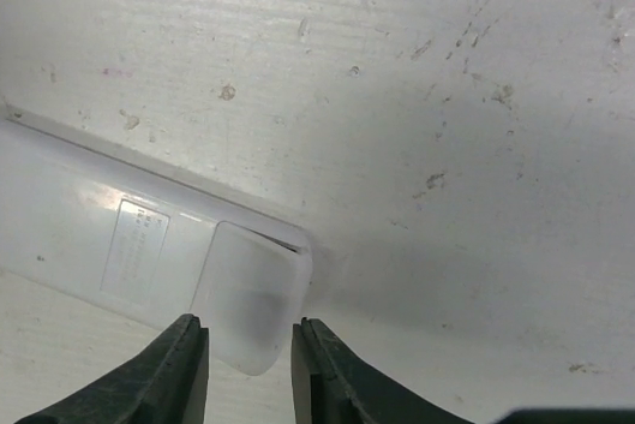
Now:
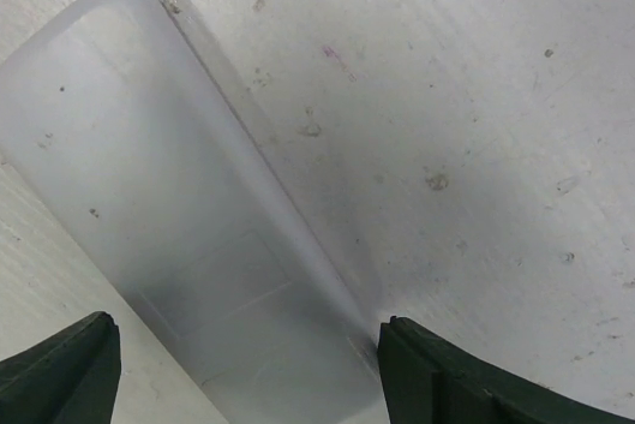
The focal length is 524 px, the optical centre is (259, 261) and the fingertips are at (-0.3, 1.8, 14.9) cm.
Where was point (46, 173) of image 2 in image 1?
[3, 252]
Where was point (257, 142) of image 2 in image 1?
[109, 154]
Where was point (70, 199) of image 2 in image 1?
[24, 259]
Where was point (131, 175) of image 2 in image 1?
[42, 221]
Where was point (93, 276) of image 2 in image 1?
[93, 314]
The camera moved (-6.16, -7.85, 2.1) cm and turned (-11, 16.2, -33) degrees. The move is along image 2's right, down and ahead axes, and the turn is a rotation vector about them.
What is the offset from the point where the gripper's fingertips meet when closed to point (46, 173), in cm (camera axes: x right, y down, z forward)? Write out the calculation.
Same point in image 1: (3, 252)
Lens distortion: small
With the camera's turn undone = (3, 252) rotated by (11, -16.2, 33) degrees = (-134, -84)
Parallax in y = -84 - 173 = -257 px
Pixels from centre = -84 - 261 = -345 px
Depth = (focal length * move down - pixels from centre * move ahead) / parallax = (524 * (-7.85) - (-345) * 2.1) / (-257) = (-4113.4 - (-724.5)) / (-257) = -3388.9 / (-257) = 13.2 cm
Right of the camera = (x - centre x) * depth / focal length = (46 - 259) * 13.2 / 524 = -5.4 cm
Down from the camera = (y - centre y) * depth / focal length = (173 - 261) * 13.2 / 524 = -2.2 cm
From the fingertips = (right, down, depth) - fingertips = (-5.4, -2.2, 13.2) - (-0.3, 1.8, 14.9) = (-5.1, -4.0, -1.7) cm
Between the fingers? no
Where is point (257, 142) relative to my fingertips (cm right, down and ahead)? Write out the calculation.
Same point in image 1: (109, 154)
Lens distortion: small
With the camera's turn undone = (109, 154) rotated by (11, -16.2, 33) degrees = (55, -97)
Parallax in y = -97 - 142 = -239 px
Pixels from centre = -97 - 261 = -358 px
Depth = (focal length * move down - pixels from centre * move ahead) / parallax = (524 * (-7.85) - (-358) * 2.1) / (-239) = (-4113.4 - (-751.8)) / (-239) = -3361.6 / (-239) = 14.1 cm
Right of the camera = (x - centre x) * depth / focal length = (257 - 259) * 14.1 / 524 = -0.1 cm
Down from the camera = (y - centre y) * depth / focal length = (142 - 261) * 14.1 / 524 = -3.2 cm
From the fingertips = (right, down, depth) - fingertips = (-0.1, -3.2, 14.1) - (-0.3, 1.8, 14.9) = (0.2, -5.0, -0.8) cm
Between the fingers? no
